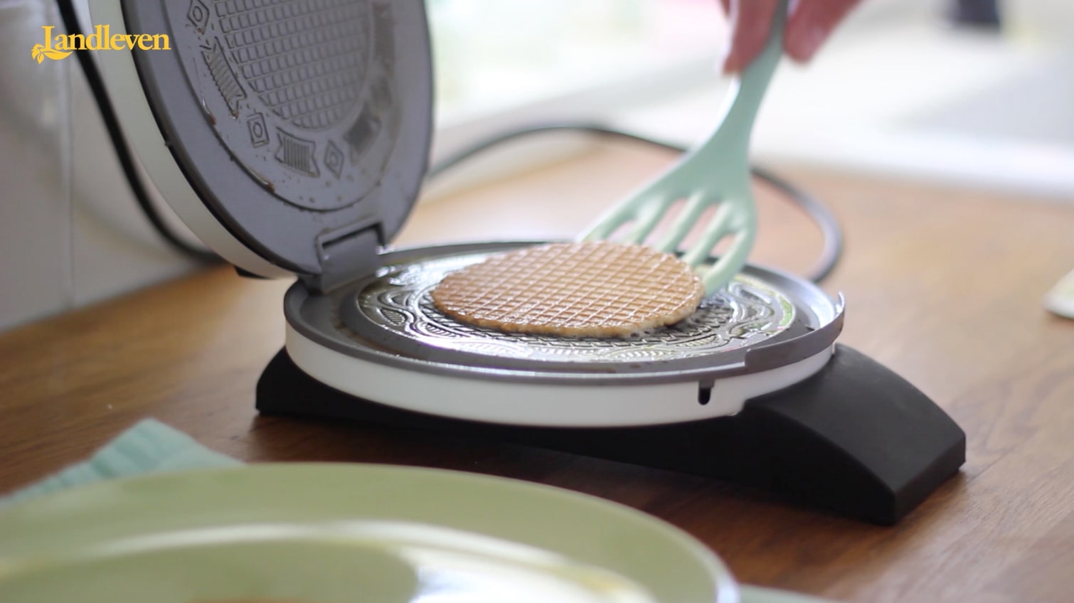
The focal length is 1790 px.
Tell me the distance between the black plastic base stand at pixel <751, 446> and the patterned metal cooking plate at pixel <427, 328>. [centimeters] A rough figure will do. Say it as you would aloud.
Answer:
fourteen centimetres
Tell me the distance between the golden brown waffle at pixel <572, 291> and the waffle iron hinge at pixel <346, 254>. [centimeters] A rough figure will do. Say it as you would aloud.
Answer:
ten centimetres
Tell me the distance between the point at <141, 28> and the point at <1006, 317>. [centimeters] A rough figure will do. Say it as you would aloud.
Answer:
forty-eight centimetres
Tell me the distance between the point at <1032, 436> and the point at <607, 290>. [centimeters] A rough figure will do. Say it as you would aloud.
Answer:
nineteen centimetres
From this vantage point, how far off is the black plastic base stand in centimeters? A rough figure will do. Say it as you would aloud.
Answer:
sixty-eight centimetres
Estimate how far from the lens the patterned metal cooking plate at pixel <427, 328> is. [centimeters] A rough figure will do. Say it as you would aloud.
Answer:
seventy-one centimetres
